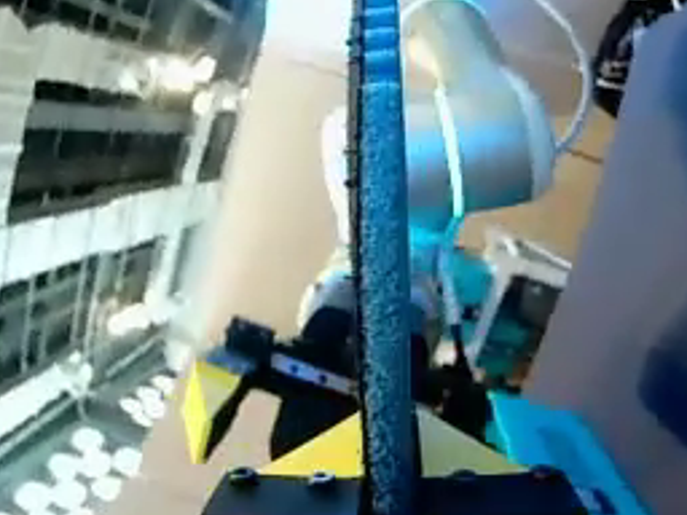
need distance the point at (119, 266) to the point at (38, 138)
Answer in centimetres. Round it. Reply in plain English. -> The point at (119, 266) and the point at (38, 138) sit about 210 centimetres from each other.
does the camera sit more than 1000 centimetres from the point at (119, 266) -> no
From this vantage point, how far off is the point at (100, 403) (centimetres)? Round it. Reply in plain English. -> The point at (100, 403) lies at roughly 655 centimetres from the camera.
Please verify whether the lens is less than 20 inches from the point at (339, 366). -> yes
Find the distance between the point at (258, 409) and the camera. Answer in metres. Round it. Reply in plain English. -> The camera sees the point at (258, 409) at a depth of 2.69 metres.
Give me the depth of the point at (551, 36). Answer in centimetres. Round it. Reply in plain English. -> The point at (551, 36) appears at a camera distance of 203 centimetres.
